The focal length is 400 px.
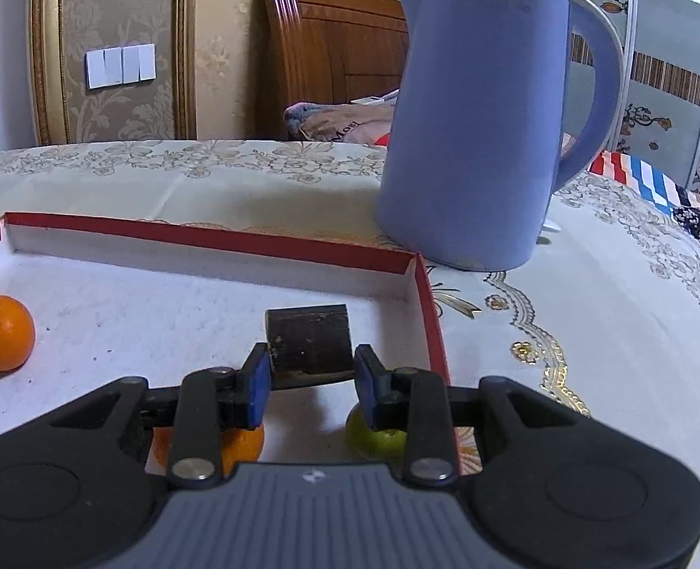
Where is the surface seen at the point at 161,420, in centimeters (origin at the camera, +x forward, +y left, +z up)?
(8.8, 4.5, -3.4)

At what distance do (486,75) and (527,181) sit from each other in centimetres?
8.3

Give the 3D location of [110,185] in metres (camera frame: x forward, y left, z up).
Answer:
(0.361, 0.248, 0.101)

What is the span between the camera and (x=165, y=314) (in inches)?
8.49

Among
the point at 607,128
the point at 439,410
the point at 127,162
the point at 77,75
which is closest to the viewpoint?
the point at 439,410

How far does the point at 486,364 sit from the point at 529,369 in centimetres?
2.7

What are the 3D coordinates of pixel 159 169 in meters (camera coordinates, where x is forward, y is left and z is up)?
(0.411, 0.215, 0.130)

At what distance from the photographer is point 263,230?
31.6cm

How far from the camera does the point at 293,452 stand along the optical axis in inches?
6.27

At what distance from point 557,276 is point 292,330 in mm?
253

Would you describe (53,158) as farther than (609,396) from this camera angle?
Yes

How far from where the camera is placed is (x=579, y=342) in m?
0.237

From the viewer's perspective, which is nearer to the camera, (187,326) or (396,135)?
(187,326)

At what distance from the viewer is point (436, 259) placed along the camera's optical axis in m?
0.305

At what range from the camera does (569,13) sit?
221mm

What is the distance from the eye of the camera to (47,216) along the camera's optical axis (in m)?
0.231

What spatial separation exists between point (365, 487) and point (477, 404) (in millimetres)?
46

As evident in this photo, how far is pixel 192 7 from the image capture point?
2.491 ft

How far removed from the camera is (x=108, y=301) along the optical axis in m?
0.217

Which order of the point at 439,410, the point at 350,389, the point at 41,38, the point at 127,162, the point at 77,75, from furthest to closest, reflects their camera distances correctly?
the point at 77,75, the point at 41,38, the point at 127,162, the point at 350,389, the point at 439,410

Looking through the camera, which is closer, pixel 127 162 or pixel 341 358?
pixel 341 358

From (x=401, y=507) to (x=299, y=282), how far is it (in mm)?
201

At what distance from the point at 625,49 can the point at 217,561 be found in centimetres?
358.2
